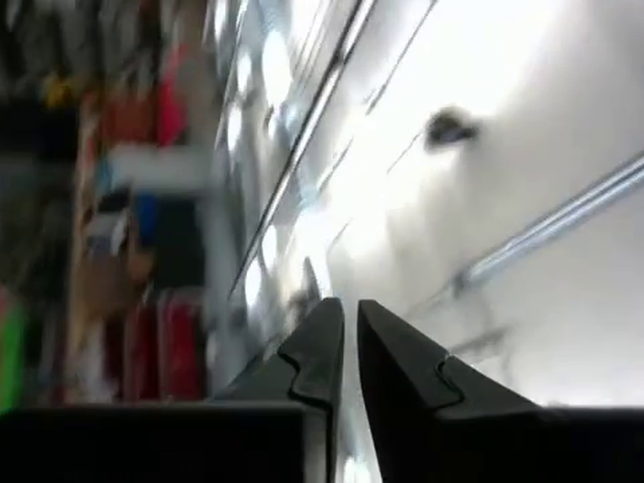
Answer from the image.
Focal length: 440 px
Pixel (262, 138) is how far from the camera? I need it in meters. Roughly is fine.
about 3.33 meters
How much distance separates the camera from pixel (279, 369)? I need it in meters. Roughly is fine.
about 0.07 meters
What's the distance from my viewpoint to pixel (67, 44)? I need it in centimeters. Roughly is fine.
about 327 centimeters
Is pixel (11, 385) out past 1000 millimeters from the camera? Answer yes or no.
no
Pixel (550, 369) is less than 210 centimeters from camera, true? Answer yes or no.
yes
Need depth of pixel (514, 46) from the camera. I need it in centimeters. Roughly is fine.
about 137 centimeters
